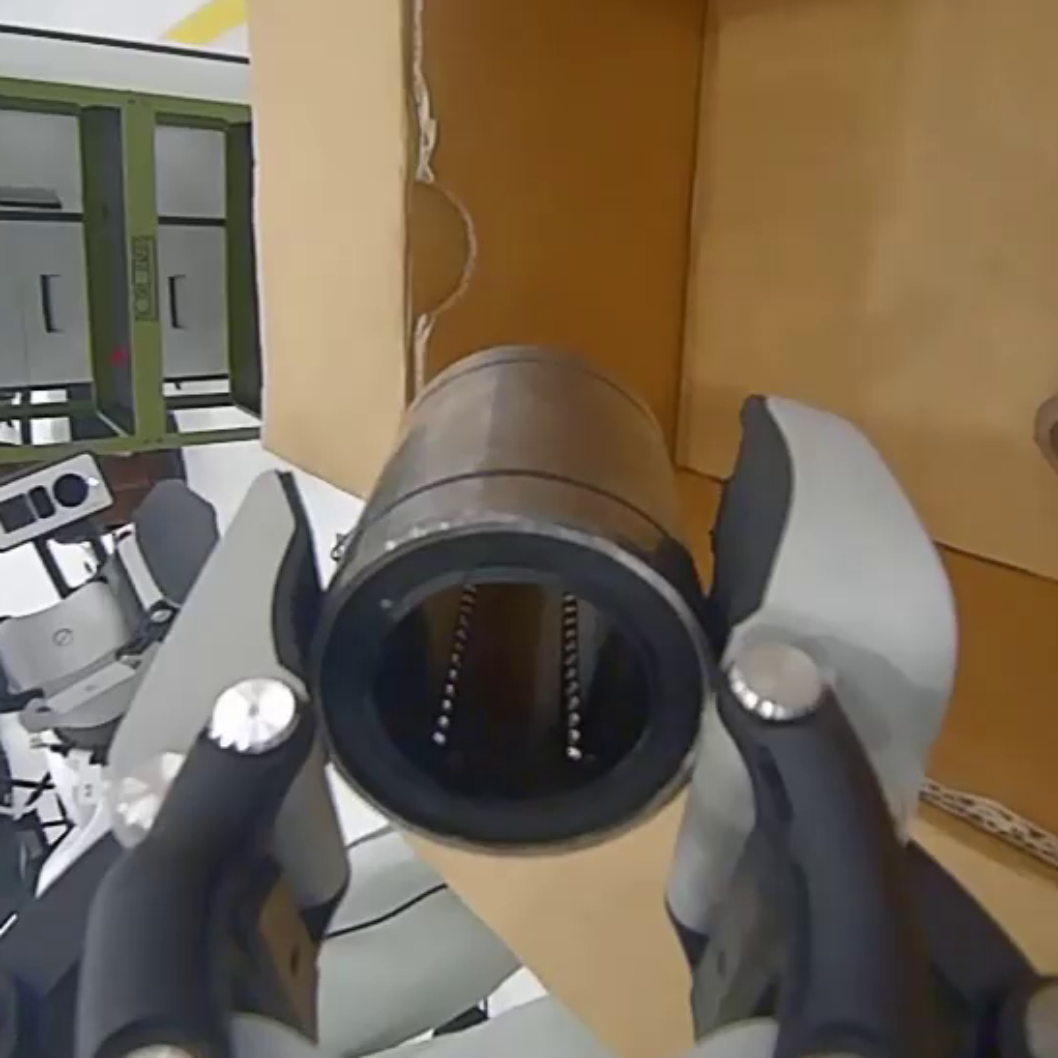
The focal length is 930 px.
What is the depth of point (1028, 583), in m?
0.33
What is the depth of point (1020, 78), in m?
0.31
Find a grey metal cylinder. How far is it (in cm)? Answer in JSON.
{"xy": [513, 625], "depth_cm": 12.3}
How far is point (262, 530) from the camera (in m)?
0.11
